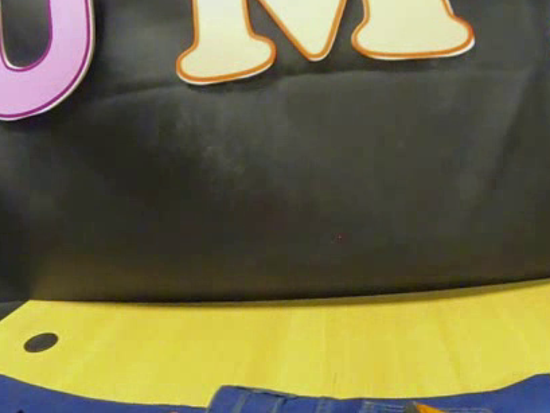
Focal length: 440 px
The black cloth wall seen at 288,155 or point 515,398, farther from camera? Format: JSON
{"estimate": "black cloth wall seen at 288,155"}
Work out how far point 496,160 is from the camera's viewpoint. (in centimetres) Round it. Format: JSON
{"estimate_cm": 50}
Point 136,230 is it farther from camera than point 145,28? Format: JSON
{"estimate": true}
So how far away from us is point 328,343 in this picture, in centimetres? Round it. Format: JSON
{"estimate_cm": 49}
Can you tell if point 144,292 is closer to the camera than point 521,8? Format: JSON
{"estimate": false}
